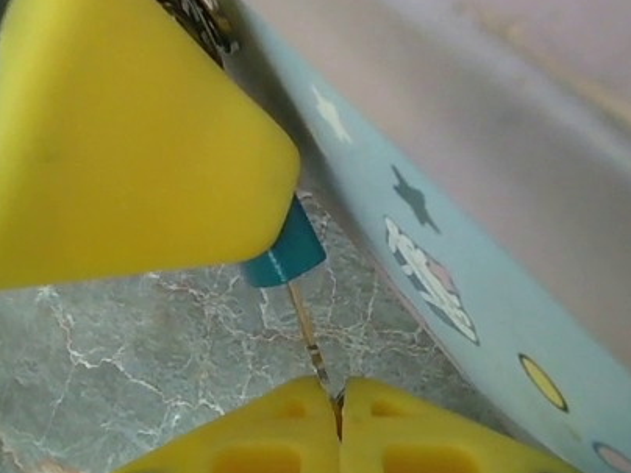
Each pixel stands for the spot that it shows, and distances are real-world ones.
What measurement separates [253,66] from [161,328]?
0.358 ft

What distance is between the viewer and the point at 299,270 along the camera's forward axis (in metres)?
0.08

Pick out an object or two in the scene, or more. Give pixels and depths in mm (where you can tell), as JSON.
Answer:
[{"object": "thin metal key", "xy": [311, 337]}, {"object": "tiny teal padlock", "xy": [283, 252], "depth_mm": 81}]

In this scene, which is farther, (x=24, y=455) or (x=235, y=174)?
(x=24, y=455)

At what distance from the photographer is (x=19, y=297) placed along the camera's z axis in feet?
0.65

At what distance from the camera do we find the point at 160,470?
6.9cm

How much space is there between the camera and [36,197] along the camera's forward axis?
0.180ft

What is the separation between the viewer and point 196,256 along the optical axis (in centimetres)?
7.0

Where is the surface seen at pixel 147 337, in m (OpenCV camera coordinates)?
(-0.046, 0.027, 0.172)

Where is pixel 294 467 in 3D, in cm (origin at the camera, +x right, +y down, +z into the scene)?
(-0.2, 2.7, 7.5)

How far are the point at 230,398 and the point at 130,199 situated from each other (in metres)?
0.10

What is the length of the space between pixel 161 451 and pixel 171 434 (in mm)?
93

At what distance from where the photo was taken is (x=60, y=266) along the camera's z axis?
0.06 meters

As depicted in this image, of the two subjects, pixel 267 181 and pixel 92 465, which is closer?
pixel 267 181

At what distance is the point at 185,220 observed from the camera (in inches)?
2.64

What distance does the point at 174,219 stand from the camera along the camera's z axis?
0.07 metres

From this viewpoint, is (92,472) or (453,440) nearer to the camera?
(453,440)
